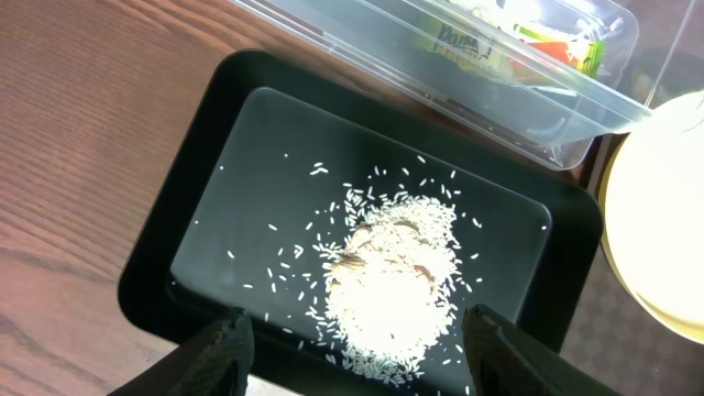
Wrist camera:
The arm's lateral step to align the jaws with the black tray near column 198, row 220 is 111 mm left.
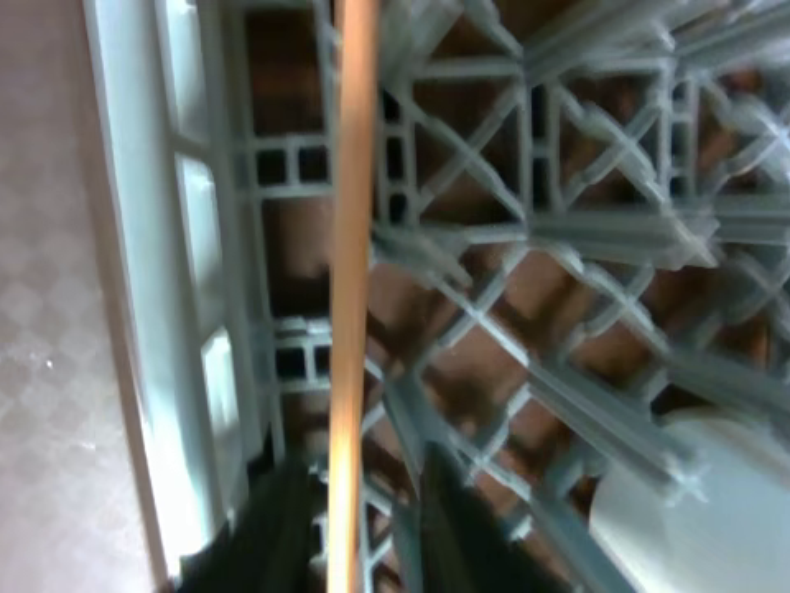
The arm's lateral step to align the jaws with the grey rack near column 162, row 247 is 33 mm left.
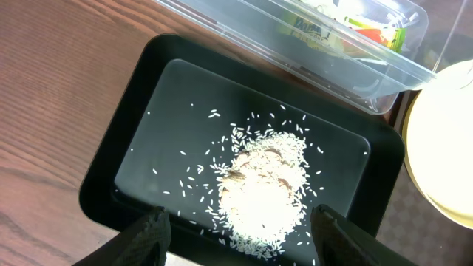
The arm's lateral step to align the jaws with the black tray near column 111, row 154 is 132 mm left.
